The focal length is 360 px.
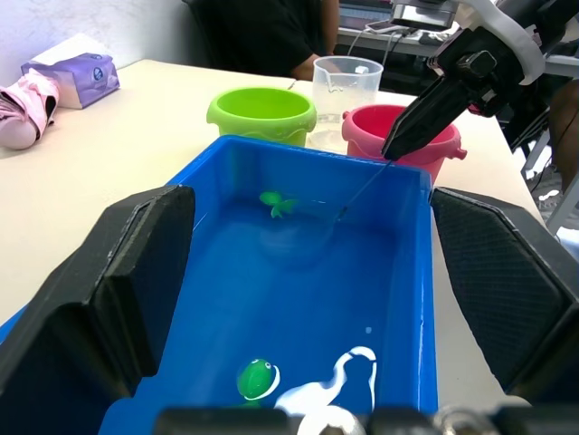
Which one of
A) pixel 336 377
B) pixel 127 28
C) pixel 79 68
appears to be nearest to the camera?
pixel 336 377

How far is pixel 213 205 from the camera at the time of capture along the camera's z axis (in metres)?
0.326

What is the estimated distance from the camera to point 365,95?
17.75 inches

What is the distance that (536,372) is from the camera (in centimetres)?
6.2

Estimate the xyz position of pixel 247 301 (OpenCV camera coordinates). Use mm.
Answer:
(-29, 62, 256)

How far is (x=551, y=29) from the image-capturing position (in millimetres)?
213

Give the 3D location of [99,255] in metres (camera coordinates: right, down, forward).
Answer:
(-0.032, 0.007, 0.060)

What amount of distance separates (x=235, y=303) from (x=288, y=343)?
50mm

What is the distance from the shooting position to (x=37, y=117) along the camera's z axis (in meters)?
0.473

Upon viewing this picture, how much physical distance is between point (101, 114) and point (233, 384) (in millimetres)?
532

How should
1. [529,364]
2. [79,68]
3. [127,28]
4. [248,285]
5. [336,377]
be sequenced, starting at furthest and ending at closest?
[127,28]
[79,68]
[248,285]
[336,377]
[529,364]

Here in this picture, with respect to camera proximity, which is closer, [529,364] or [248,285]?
[529,364]

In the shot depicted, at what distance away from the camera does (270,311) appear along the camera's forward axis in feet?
0.817

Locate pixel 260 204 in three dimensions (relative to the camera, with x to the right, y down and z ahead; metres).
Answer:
(-0.027, -0.011, 0.352)

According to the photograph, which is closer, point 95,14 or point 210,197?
point 210,197

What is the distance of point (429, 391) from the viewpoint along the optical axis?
0.144 meters

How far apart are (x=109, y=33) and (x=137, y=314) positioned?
2.839 feet

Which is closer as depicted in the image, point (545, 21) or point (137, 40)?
point (545, 21)

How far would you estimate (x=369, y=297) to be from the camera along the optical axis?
259 millimetres

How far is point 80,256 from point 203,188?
245 mm

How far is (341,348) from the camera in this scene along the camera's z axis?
224mm

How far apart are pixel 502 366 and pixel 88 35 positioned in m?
0.857

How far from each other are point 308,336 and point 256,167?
16.5cm
